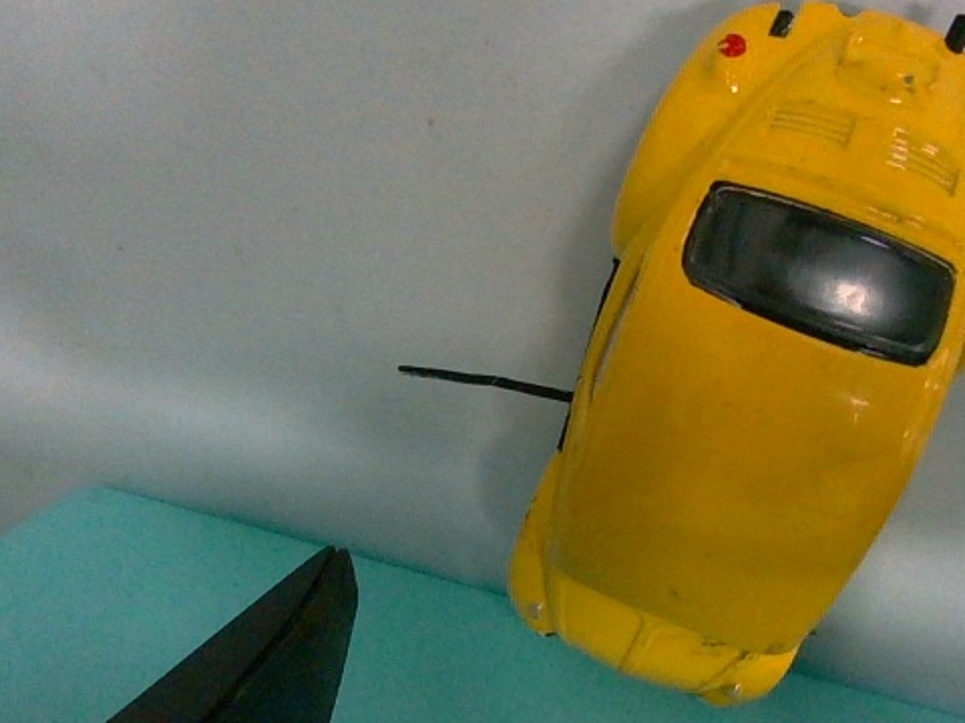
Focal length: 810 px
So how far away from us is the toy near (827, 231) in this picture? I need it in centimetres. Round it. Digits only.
8
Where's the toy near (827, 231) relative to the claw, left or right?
right
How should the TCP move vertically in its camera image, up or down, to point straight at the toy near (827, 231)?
up
